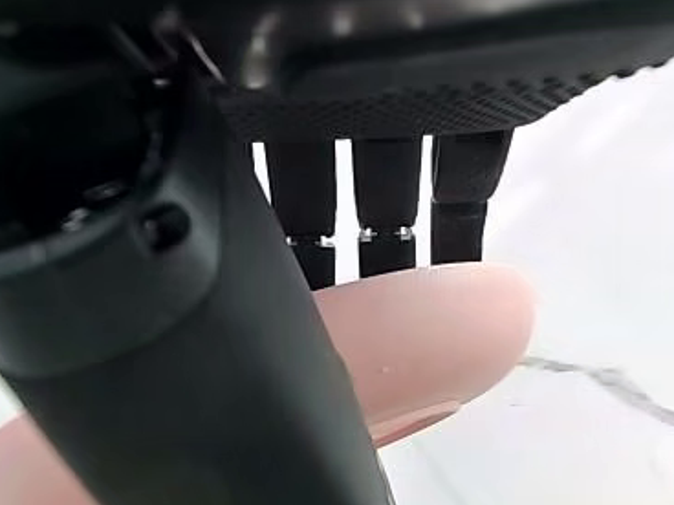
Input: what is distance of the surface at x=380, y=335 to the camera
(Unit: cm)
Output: About 12.7 cm.
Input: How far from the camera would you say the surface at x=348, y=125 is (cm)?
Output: About 8.3 cm.
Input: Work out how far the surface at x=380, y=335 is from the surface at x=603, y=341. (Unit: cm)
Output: About 38.4 cm.
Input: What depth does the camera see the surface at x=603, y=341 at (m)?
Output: About 0.446 m.
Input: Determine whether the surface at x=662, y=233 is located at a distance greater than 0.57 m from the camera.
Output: Nope.
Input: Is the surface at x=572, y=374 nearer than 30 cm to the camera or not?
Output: Nope.
